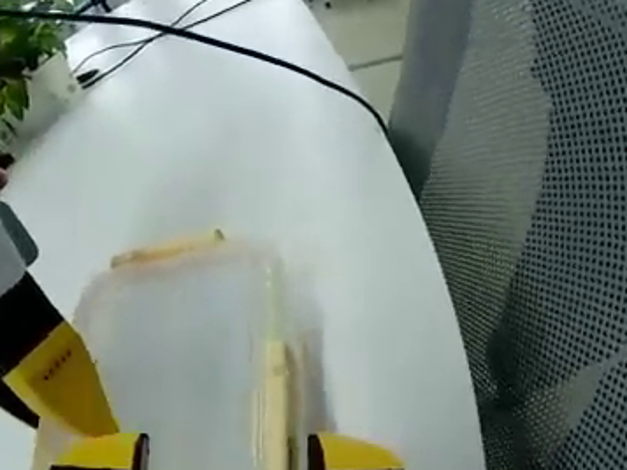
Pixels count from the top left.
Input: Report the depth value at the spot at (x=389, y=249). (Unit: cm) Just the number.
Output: 22.6
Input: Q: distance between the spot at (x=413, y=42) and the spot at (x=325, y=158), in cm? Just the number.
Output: 11.5
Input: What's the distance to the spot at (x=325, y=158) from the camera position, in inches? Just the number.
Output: 11.4
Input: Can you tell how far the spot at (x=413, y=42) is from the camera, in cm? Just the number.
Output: 22.9
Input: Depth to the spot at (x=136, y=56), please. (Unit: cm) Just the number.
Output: 64.4
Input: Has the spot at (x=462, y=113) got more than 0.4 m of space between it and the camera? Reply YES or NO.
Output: NO.
